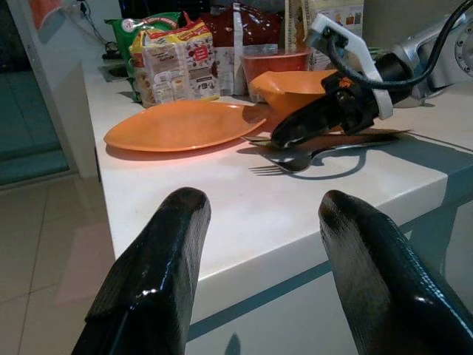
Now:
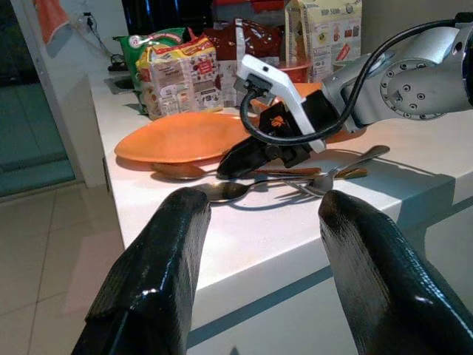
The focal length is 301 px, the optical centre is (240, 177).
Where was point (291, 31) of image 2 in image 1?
[291, 17]
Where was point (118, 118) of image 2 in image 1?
[111, 106]
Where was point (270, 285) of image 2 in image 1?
[268, 281]
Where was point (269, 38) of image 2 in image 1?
[267, 24]
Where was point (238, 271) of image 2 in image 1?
[234, 266]
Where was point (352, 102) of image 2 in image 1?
moved
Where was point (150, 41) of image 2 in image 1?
[144, 25]
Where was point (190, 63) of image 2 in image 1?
[185, 48]
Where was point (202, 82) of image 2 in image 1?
[197, 69]
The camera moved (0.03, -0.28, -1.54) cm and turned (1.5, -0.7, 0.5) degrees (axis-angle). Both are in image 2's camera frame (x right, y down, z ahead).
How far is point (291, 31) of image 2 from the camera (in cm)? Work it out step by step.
In image 1: (291, 17)
Lens distortion: small
With the camera's turn undone = (291, 17) rotated by (-1.5, 0.7, -0.5) degrees = (293, 26)
Parallax in y = 26 - 31 = -5 px, too small to triangulate
Depth by eye: about 61.2 cm
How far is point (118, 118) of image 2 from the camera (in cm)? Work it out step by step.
In image 1: (111, 106)
Lens distortion: small
With the camera's turn undone = (111, 106) rotated by (-1.5, 0.7, -0.5) degrees = (115, 116)
Parallax in x = 115 - 118 = -3 px, too small to triangulate
Depth by eye: about 65.9 cm
